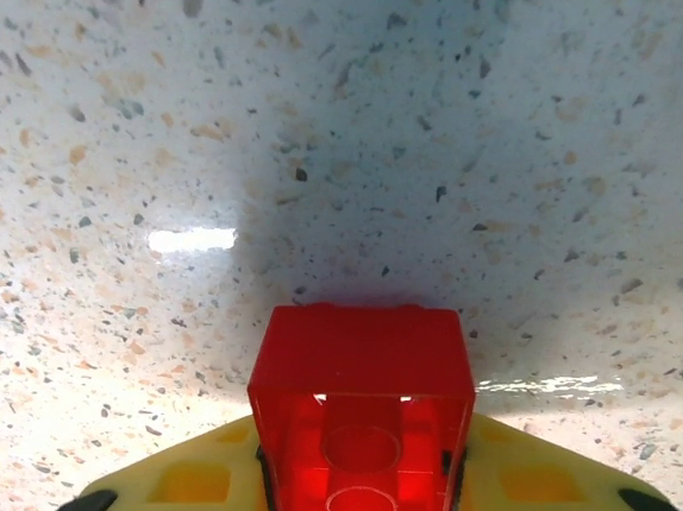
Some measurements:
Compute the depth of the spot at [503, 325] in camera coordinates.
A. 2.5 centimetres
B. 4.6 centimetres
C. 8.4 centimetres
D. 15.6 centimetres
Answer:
C
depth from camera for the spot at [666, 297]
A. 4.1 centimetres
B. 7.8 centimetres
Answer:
B
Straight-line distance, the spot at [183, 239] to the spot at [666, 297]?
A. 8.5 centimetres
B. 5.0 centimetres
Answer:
A
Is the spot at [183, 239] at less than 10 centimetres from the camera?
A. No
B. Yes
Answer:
B
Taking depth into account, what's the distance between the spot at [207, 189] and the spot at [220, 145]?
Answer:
0.8 centimetres
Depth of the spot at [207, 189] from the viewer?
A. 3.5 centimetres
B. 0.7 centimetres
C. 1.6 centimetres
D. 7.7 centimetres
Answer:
D
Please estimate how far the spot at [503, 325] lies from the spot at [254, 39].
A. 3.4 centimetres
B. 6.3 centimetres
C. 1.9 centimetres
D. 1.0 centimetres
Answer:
B
